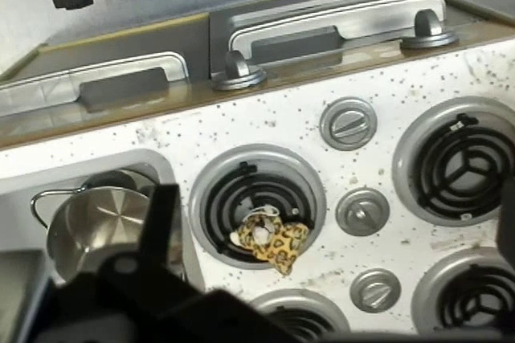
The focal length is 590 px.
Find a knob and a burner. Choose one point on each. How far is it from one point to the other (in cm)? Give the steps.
Knob: pixel (377, 283), depth ~ 59.0 cm
Burner: pixel (466, 149), depth ~ 54.5 cm
Difference across the image ~ 15.4 cm
Depth difference = 59.0 - 54.5 = 4.5 cm
Distance = sqrt(difference across the image**2 + depth difference**2) = sqrt(15.4**2 + 4.5**2) = 16.0 cm
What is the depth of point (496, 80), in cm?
52.7
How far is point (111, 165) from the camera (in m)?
0.554
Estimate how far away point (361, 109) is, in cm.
53.3
